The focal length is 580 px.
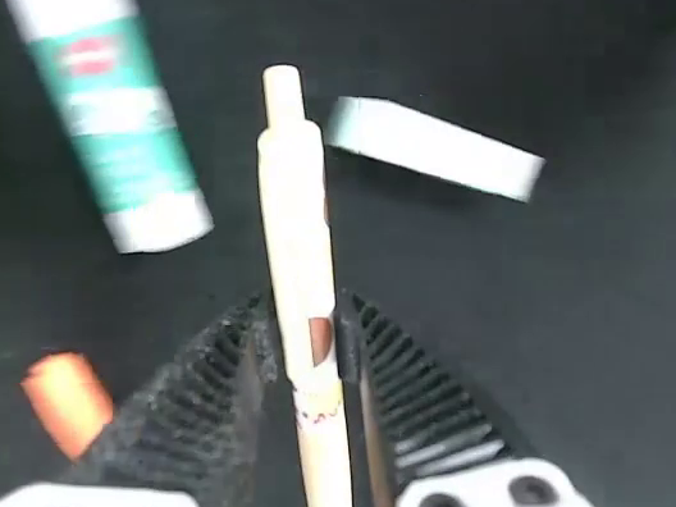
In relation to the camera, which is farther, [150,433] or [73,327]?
[73,327]

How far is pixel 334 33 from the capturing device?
187 millimetres

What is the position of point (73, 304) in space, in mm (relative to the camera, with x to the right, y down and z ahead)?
(-81, 15, 181)

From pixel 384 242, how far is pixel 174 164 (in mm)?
78

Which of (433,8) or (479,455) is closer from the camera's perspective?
(479,455)

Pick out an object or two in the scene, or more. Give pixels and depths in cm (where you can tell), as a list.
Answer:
- table (589, 355): 24.3 cm
- pen (291, 228)

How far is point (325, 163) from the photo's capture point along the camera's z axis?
0.194 meters

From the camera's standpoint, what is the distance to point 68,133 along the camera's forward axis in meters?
0.172

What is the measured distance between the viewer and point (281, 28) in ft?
0.597

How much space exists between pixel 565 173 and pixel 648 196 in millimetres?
42

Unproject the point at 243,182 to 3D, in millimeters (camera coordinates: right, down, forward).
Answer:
(-31, -23, 189)

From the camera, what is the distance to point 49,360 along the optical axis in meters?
0.182

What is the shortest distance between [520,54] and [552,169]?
4.5cm

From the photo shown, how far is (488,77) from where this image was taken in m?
0.205

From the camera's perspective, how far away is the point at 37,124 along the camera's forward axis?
0.169 metres

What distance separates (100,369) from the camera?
18.8 centimetres

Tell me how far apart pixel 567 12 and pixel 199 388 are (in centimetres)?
18.8

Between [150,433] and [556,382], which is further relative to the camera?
[556,382]
